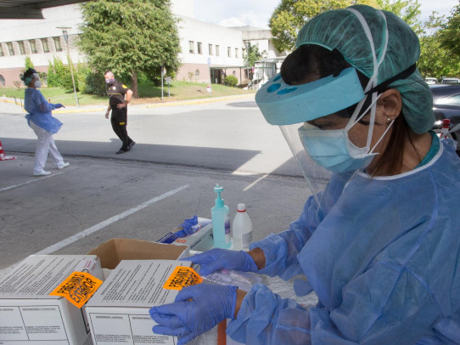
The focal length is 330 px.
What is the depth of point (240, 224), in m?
1.769
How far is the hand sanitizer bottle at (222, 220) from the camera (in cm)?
179.8
